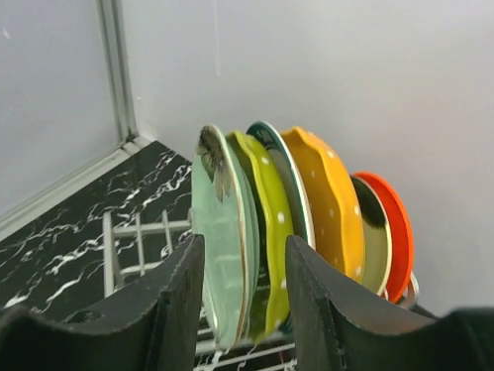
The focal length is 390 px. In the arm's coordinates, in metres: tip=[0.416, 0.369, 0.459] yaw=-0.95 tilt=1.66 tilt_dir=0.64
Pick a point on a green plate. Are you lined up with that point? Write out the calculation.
Green plate: at (219, 211)
Spot straight below the gripper: below the picture
Error right in the picture ~ -0.009 m
Error up in the picture ~ 0.163 m
Picture right, in the arm's axes = (cos(yaw), sin(yaw)) = (cos(-0.95), sin(-0.95)) = (0.582, -0.813)
Picture up, in the arm's axes = (-sin(yaw), cos(yaw)) = (0.813, 0.582)
Move = error right * picture right + error up * picture up = -0.009 * (0.582, -0.813) + 0.163 * (0.813, 0.582) = (0.127, 0.102) m
Goal = tip + move = (0.416, 0.369) + (0.127, 0.102) = (0.543, 0.471) m
Length of the move = sqrt(0.127**2 + 0.102**2) = 0.163 m
Lined up (within 0.02 m)? 0.163 >= 0.02, so no
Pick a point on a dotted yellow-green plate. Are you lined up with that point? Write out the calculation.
Dotted yellow-green plate: at (269, 194)
Spot straight below the gripper: below the picture
Error right in the picture ~ 0.027 m
Error up in the picture ~ 0.111 m
Picture right, in the arm's axes = (cos(yaw), sin(yaw)) = (cos(-0.95), sin(-0.95)) = (0.582, -0.813)
Picture up, in the arm's axes = (-sin(yaw), cos(yaw)) = (0.813, 0.582)
Move = error right * picture right + error up * picture up = 0.027 * (0.582, -0.813) + 0.111 * (0.813, 0.582) = (0.106, 0.043) m
Goal = tip + move = (0.416, 0.369) + (0.106, 0.043) = (0.522, 0.412) m
Length of the move = sqrt(0.106**2 + 0.043**2) = 0.114 m
Lined up (within 0.02 m)? 0.114 >= 0.02, so no
